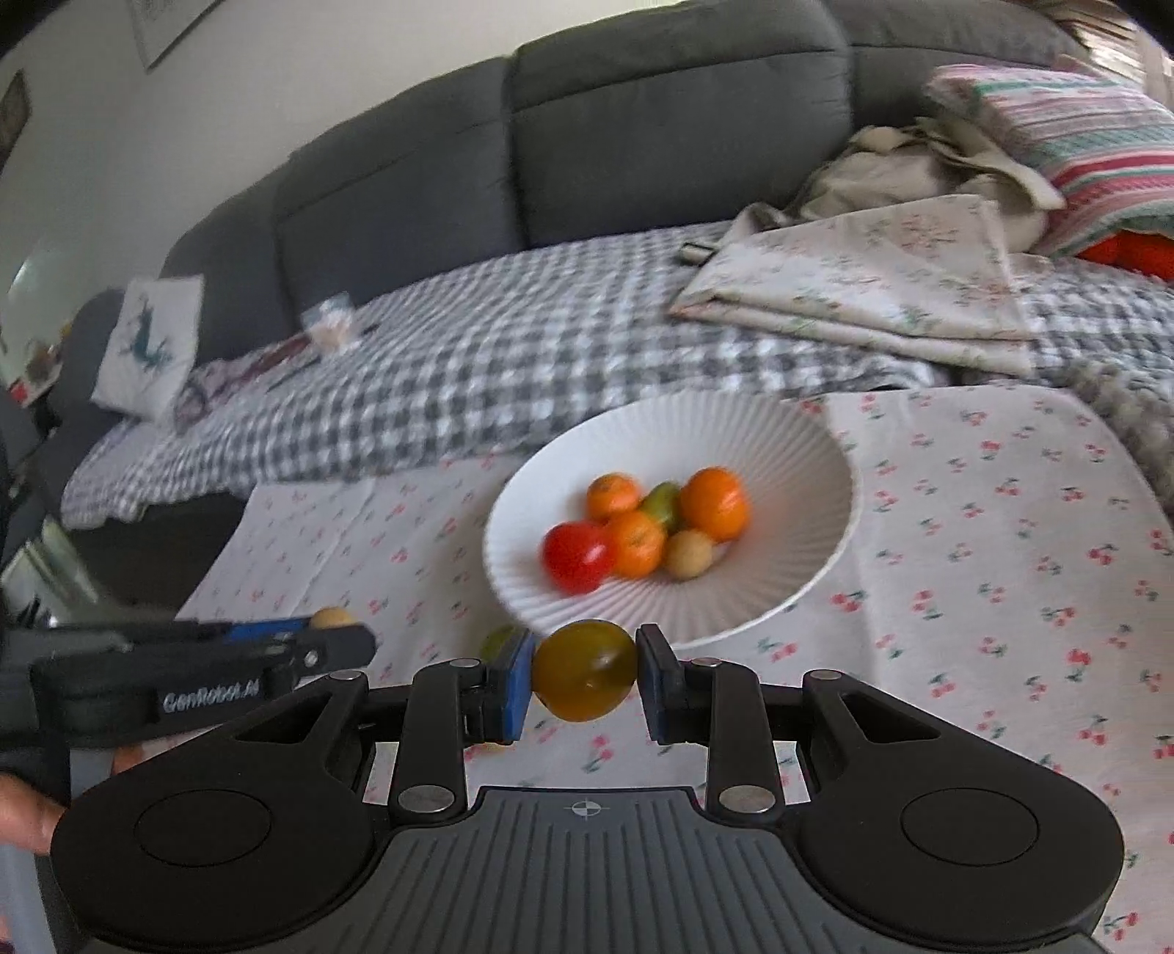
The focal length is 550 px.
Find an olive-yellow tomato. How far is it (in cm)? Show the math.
Pixel: (585, 670)
Opposite edges: (540, 701), (631, 638)
Size in pixels = √((631 − 540)² + (701 − 638)²) = 111 px
Actual size ≈ 2.8 cm
Depth = focal length × actual size ÷ size in pixels = 550 × 2.8 ÷ 111 = 13.9 cm
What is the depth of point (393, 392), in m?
0.506
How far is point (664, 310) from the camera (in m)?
0.469
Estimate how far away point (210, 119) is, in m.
0.980
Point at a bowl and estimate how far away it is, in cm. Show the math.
Pixel: (808, 456)
Opposite edges: (486, 576), (852, 470)
Size in pixels = √((852 − 486)² + (576 − 470)²) = 381 px
Actual size ≈ 20.8 cm
Depth = focal length × actual size ÷ size in pixels = 550 × 20.8 ÷ 381 = 30.0 cm
